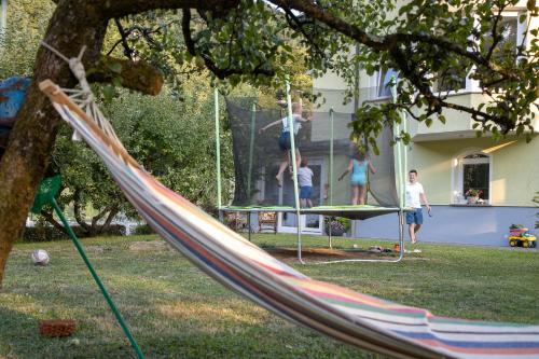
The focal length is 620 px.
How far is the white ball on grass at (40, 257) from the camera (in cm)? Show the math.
Opposite edges: (31, 257), (49, 257)
Actual size ~ 23.8 cm
Size in pixels = 49 - 31 = 18 px
Depth = focal length * actual size / size in pixels = 620 * 23.8 / 18 = 819.8 cm
